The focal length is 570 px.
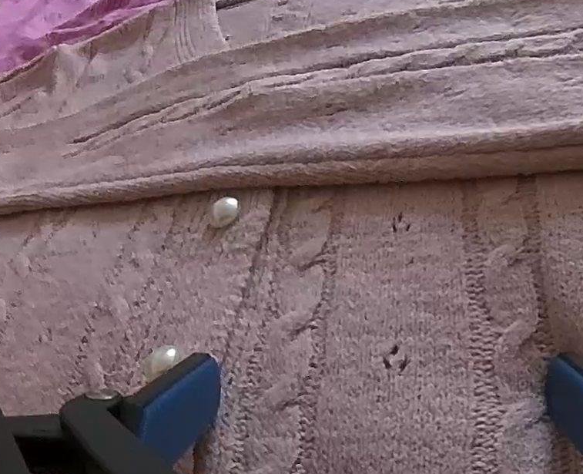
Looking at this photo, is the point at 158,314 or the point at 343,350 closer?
the point at 343,350

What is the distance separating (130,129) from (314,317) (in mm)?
161

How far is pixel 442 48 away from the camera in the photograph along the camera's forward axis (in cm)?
24.5

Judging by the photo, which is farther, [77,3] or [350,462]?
[77,3]

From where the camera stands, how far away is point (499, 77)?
0.22m

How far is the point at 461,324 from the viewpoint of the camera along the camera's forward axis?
15.6 centimetres

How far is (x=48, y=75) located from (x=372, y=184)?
0.30 meters

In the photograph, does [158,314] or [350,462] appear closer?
[350,462]

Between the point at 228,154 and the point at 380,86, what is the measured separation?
69 mm

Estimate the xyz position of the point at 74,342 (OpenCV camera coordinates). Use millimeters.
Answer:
(-82, 39, 201)

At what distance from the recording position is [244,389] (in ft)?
0.55

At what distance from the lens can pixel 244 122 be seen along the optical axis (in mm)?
247

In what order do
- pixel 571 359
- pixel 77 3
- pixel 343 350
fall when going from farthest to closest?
pixel 77 3, pixel 343 350, pixel 571 359

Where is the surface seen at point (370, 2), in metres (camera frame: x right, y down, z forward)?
(0.042, -0.131, 0.302)

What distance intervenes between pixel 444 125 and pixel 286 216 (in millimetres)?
68

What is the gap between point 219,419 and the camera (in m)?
0.16

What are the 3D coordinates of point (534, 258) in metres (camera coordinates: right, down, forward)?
(0.072, 0.007, 0.161)

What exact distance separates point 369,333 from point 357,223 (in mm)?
45

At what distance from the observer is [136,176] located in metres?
0.25

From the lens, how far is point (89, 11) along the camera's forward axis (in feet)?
1.55

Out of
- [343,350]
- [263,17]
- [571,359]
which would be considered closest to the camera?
[571,359]

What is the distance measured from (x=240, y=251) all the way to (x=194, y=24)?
8.80 inches

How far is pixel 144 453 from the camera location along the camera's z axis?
7.6 cm
